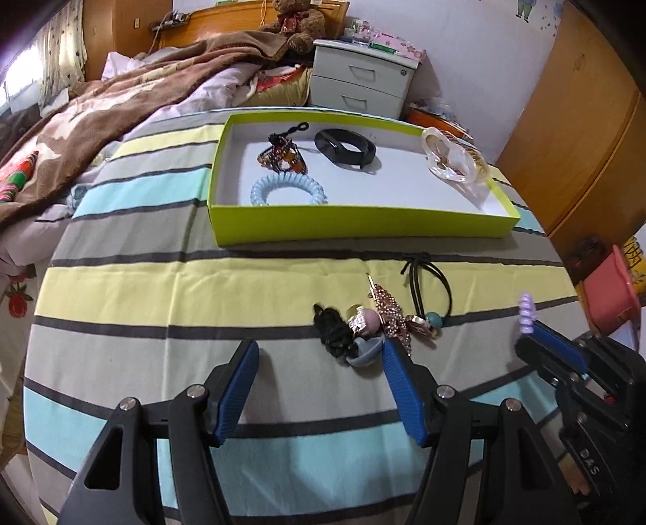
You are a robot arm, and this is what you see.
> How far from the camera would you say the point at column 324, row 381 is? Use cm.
11.9 centimeters
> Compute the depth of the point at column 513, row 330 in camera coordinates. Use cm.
15.2 centimeters
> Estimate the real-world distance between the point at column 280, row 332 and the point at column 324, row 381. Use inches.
1.4 inches
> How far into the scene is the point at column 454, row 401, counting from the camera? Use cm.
6.7 centimeters
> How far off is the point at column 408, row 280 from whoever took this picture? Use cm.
16.0 centimeters
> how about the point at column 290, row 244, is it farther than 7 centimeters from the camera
Yes
